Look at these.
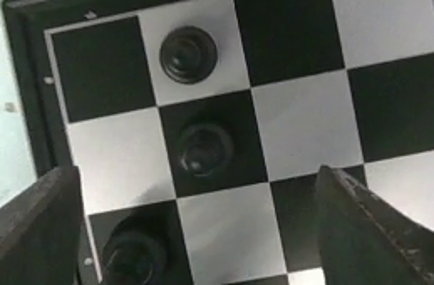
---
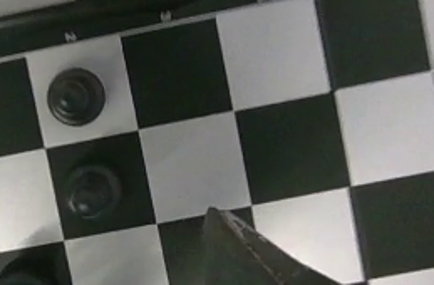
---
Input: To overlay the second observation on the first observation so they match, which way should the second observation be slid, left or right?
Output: right
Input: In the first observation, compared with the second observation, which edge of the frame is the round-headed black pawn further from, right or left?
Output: left
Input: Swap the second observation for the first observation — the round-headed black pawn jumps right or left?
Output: right
